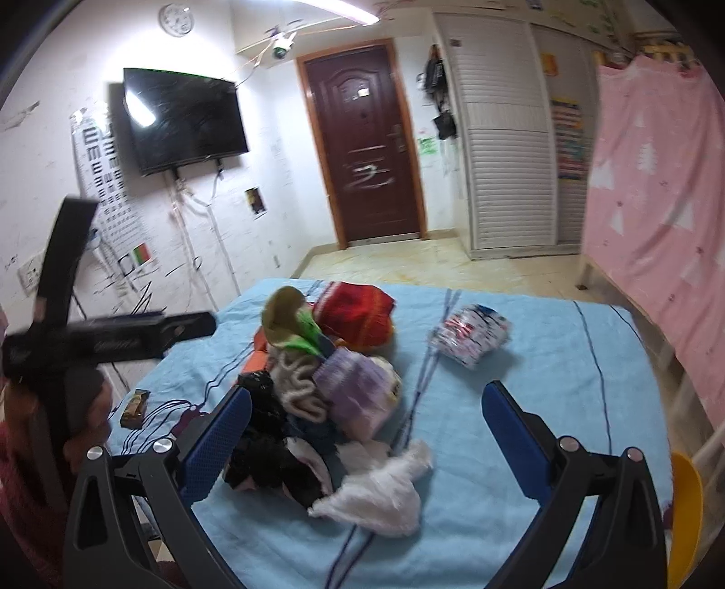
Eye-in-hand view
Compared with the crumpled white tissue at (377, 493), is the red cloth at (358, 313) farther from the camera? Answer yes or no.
yes
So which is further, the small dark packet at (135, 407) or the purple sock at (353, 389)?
the small dark packet
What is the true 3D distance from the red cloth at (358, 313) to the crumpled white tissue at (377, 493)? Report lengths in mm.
156 mm
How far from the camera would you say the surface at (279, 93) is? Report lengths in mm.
1921 mm
